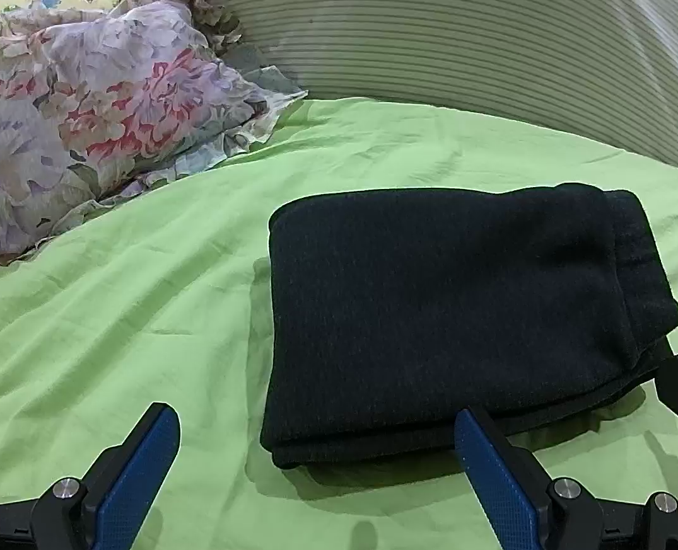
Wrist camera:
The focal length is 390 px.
Q1. Does the floral pillow at (71, 129) appear deeper in the image than the large striped bolster at (449, 3)?
a) No
b) Yes
A1. a

Q2. How far apart, point to point, are the large striped bolster at (449, 3) and the surface at (566, 335)?
a) 8.1 inches
b) 60.7 inches
c) 15.9 inches
d) 31.1 inches
A2. c

Q3. Can you tell how far the green bed sheet at (71, 332) is from the camera?
a) 8.3 inches
b) 3.9 inches
A3. a

Q4. Which of the two, the surface at (453, 372) or the surface at (59, 340), is further from the camera?
a) the surface at (59, 340)
b) the surface at (453, 372)
A4. a

Q5. Estimate the distance between the camera and the surface at (214, 466).
a) 6.4 inches
b) 4.1 inches
c) 1.7 inches
d) 2.6 inches
A5. a

